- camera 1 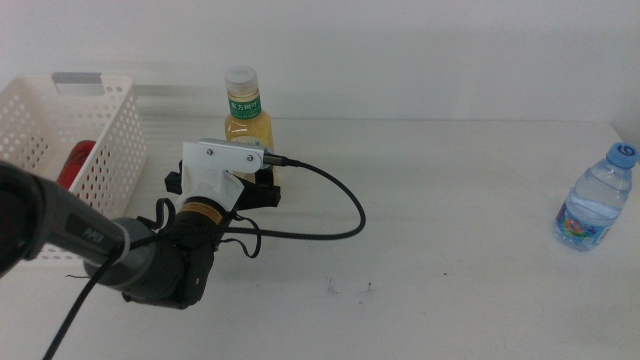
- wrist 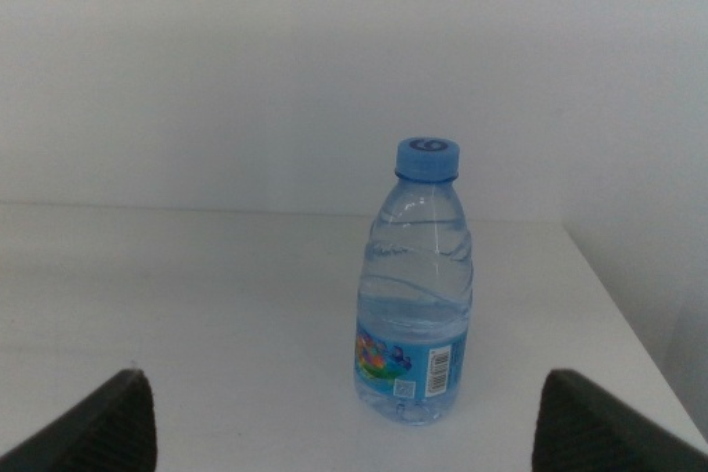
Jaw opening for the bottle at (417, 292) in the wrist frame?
approximately 6.4 cm
